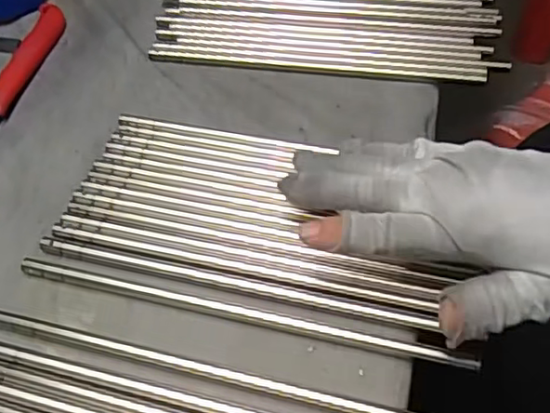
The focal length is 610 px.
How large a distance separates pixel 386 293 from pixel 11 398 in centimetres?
18.1

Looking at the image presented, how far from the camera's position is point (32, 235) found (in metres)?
0.34

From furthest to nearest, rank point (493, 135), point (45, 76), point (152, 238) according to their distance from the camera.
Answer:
point (493, 135)
point (45, 76)
point (152, 238)

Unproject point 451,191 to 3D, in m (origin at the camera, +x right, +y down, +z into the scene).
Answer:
(0.081, -0.007, 0.282)

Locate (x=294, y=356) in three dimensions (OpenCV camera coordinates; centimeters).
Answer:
(0.9, 7.0, 29.3)

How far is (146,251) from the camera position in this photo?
32.5cm

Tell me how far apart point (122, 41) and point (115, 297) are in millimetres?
209

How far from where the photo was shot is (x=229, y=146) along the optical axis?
36.7 cm

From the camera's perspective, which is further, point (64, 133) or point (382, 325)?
point (64, 133)

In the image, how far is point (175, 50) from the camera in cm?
43.0

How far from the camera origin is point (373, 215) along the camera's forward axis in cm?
28.4

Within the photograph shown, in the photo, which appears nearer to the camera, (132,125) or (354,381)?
(354,381)

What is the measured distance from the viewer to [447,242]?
274 millimetres

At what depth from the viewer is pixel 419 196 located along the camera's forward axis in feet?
0.94

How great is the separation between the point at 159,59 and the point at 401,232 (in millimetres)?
232

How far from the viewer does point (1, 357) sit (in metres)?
0.29

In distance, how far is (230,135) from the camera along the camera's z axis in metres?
0.37

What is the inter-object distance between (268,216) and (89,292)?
3.98 inches

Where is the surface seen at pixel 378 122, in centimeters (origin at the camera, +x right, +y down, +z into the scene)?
(6.5, -5.3, 38.3)

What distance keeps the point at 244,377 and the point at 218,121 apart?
0.17 metres

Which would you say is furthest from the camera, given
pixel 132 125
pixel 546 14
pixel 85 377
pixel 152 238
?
pixel 546 14

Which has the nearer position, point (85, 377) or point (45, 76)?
point (85, 377)

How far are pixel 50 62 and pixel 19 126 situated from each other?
65 millimetres
